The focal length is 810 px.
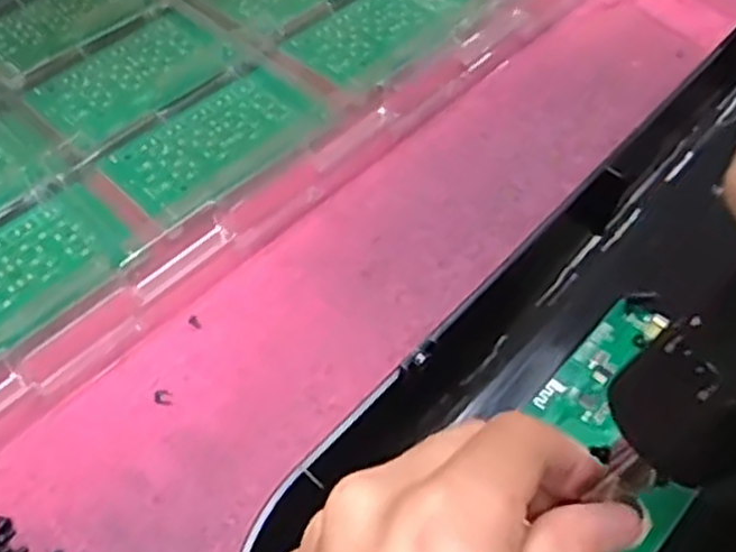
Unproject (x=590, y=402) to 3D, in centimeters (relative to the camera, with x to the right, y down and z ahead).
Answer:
(8.1, 4.6, 31.5)

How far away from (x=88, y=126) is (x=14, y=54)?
7.7 cm

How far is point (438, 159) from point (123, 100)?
161mm

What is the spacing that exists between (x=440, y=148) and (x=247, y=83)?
0.102 m

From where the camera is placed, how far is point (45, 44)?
41.9cm

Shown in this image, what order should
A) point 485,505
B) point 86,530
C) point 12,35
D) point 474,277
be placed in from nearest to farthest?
point 485,505, point 86,530, point 474,277, point 12,35

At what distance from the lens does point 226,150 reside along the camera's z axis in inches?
14.84

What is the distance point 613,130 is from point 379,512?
0.269 m

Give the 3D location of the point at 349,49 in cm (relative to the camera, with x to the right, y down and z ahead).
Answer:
(-1.0, -11.9, 41.7)

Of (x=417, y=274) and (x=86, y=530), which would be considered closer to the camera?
(x=86, y=530)

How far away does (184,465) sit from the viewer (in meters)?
0.303

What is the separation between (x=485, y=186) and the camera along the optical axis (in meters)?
0.383

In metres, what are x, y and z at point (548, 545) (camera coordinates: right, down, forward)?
(0.046, 0.069, 0.222)

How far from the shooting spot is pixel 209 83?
0.401m

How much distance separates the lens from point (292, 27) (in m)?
0.426

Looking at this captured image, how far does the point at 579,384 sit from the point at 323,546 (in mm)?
152

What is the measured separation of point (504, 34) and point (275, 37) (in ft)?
0.394

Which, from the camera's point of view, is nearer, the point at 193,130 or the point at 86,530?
the point at 86,530

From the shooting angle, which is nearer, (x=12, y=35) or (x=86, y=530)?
(x=86, y=530)

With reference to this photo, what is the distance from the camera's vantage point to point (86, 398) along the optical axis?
31.5cm

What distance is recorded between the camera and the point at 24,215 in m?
0.354

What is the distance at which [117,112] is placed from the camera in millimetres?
388

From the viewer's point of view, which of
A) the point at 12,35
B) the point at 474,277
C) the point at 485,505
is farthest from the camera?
the point at 12,35
